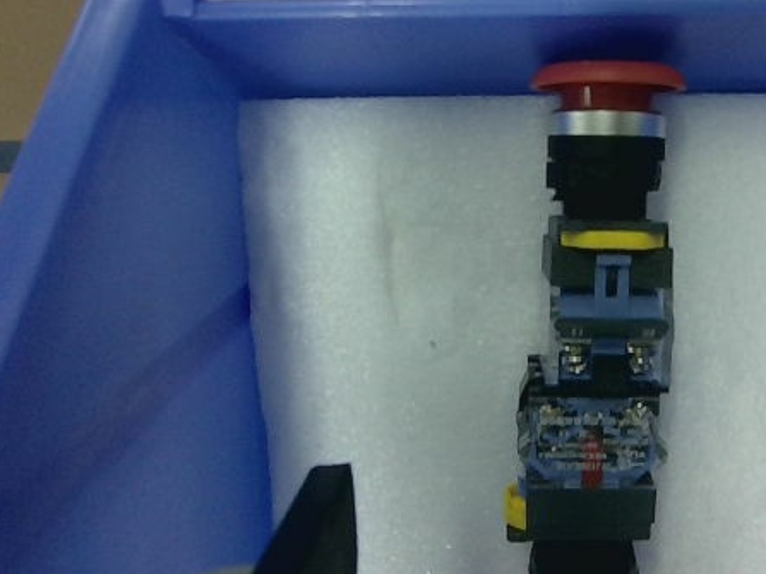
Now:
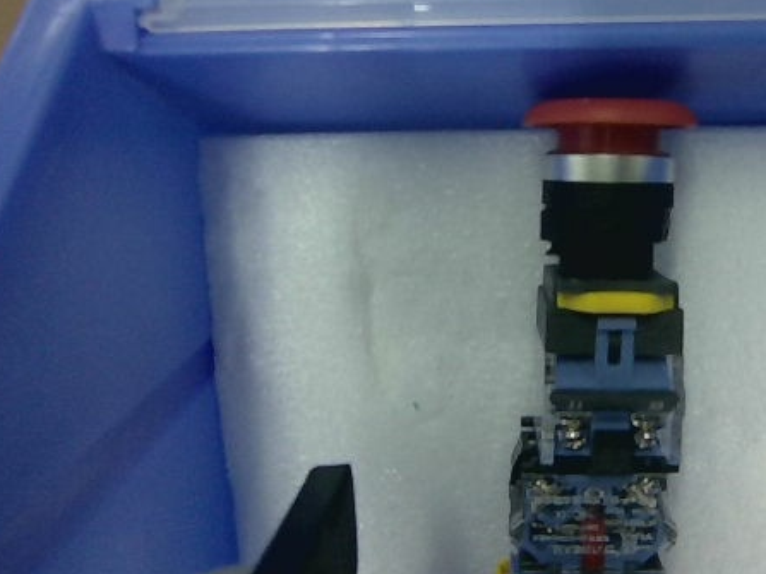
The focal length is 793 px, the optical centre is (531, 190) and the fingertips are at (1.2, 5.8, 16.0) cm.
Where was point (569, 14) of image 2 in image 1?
out of view
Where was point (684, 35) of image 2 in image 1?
[674, 4]
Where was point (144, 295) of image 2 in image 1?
[192, 238]
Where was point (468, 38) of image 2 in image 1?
[485, 6]
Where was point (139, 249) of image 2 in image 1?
[189, 196]
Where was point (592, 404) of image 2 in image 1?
[592, 331]
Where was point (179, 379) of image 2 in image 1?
[218, 318]
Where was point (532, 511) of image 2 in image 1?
[538, 431]
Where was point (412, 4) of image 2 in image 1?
out of view
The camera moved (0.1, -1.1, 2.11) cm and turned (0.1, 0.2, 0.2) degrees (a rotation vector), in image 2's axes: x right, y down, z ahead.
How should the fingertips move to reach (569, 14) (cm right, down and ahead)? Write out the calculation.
In image 1: out of view, so can't triangulate
Depth by eye ≈ 15.5 cm
Right of the camera = (x - centre x) × depth / focal length = (569 - 531) × 15.5 / 793 = 0.7 cm
Down from the camera = (y - centre y) × depth / focal length = (14 - 190) × 15.5 / 793 = -3.4 cm
Offset = (right, down, depth) - fingertips = (0.7, -3.4, 15.5) - (1.2, 5.8, 16.0) = (-0.5, -9.2, -0.5) cm
If I closed now, would that point be between the fingertips? no
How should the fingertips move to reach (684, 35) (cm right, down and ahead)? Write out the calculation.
In image 1: (674, 4)
Lens distortion: small
Corrected for the turn = (674, 4) rotated by (-0.1, -0.2, -0.2) degrees = (670, 5)
Disparity in y = 5 - 35 = -30 px
Pixels from centre = 5 - 190 = -185 px
Depth = (focal length × move down - pixels from centre × move ahead) / disparity = (793 × (-1.1) - (-185) × 2.11) / (-30) = (-872.3 - (-390.35)) / (-30) = -481.95 / (-30) = 16.1 cm
Right of the camera = (x - centre x) × depth / focal length = (684 - 531) × 16.1 / 793 = 3.1 cm
Down from the camera = (y - centre y) × depth / focal length = (35 - 190) × 16.1 / 793 = -3.1 cm
Offset = (right, down, depth) - fingertips = (3.1, -3.1, 16.1) - (1.2, 5.8, 16.0) = (1.9, -8.9, 0.1) cm
If I closed now, would that point be between the fingertips? no
